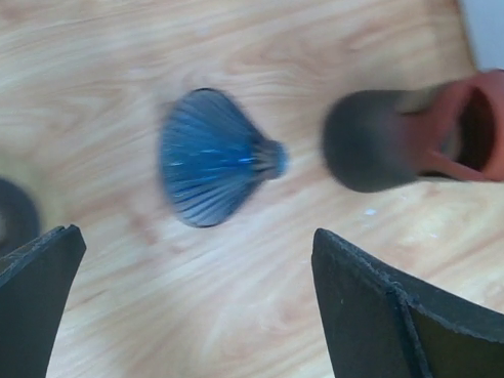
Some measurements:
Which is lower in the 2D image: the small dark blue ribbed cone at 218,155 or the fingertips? the fingertips
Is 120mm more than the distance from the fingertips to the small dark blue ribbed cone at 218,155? no
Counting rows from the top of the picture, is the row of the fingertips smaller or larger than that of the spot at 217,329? smaller
